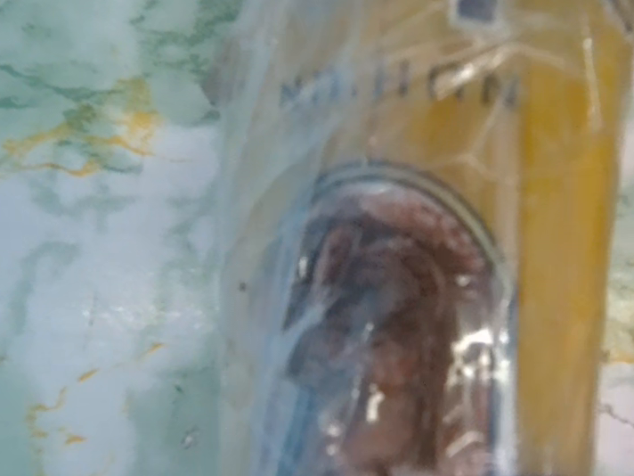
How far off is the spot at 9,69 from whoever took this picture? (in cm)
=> 10.7 centimetres
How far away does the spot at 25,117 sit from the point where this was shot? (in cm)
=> 10.6 centimetres
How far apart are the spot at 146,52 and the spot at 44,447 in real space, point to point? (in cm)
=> 6.4 centimetres
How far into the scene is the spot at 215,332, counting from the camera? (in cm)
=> 10.1 centimetres
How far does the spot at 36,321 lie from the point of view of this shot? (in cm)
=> 10.3 centimetres
